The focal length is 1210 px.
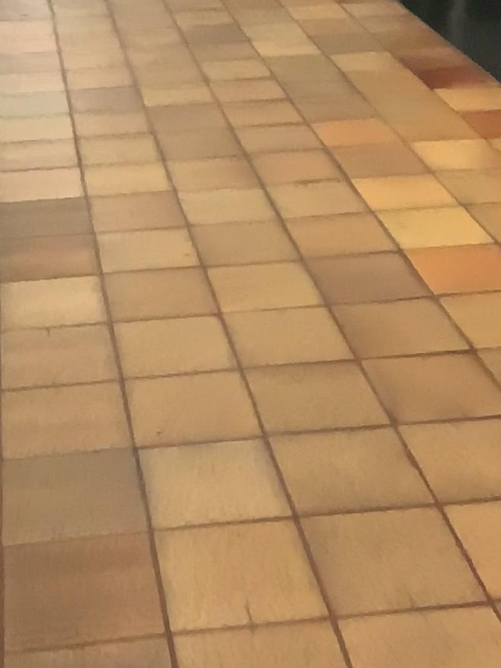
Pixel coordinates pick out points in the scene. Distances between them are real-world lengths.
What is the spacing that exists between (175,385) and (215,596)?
64 cm

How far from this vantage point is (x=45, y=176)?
349cm

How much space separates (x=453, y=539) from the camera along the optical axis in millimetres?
2098

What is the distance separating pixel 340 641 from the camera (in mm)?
1881

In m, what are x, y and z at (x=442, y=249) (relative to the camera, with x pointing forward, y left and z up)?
(3.08, -0.48, 0.21)

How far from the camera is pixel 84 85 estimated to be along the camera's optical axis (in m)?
4.24

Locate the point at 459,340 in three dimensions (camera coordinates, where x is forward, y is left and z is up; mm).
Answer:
(2684, -450, -12)

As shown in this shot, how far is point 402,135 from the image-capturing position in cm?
382

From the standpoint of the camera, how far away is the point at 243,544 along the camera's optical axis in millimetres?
2071

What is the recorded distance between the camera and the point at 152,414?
2.42 m

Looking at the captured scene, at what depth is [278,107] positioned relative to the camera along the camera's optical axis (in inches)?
160

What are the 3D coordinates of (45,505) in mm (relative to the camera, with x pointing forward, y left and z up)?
(2160, 364, -302)

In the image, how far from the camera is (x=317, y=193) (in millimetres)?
3401
